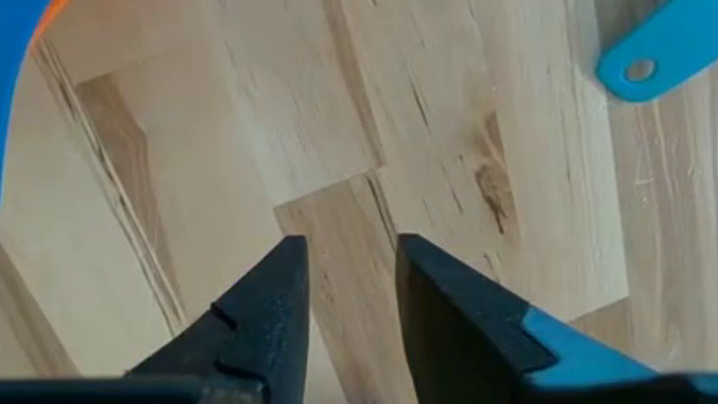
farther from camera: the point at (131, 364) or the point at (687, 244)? The point at (687, 244).
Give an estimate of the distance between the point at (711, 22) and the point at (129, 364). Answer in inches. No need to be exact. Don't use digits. Nine inches.
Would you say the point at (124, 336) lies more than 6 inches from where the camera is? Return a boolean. True
